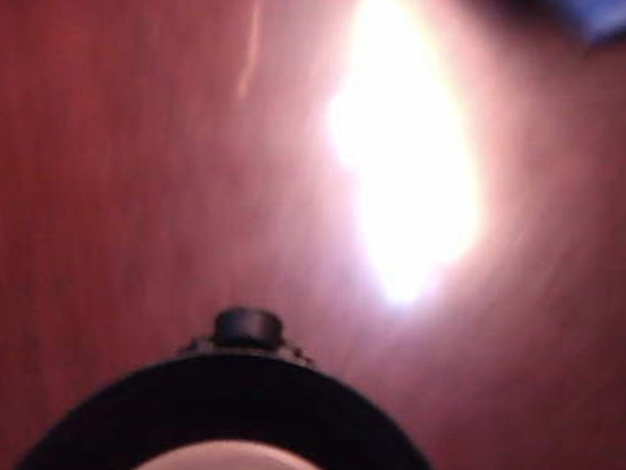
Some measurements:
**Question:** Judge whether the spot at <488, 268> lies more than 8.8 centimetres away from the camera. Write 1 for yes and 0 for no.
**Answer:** 1

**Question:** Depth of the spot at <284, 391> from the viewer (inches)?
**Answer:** 3.9 inches

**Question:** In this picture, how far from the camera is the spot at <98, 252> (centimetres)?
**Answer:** 17.1 centimetres

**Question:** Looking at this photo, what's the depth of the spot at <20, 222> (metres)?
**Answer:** 0.174 metres

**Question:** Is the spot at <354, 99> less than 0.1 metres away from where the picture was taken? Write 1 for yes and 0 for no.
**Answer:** 0

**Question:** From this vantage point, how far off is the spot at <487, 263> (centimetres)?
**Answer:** 17.6 centimetres

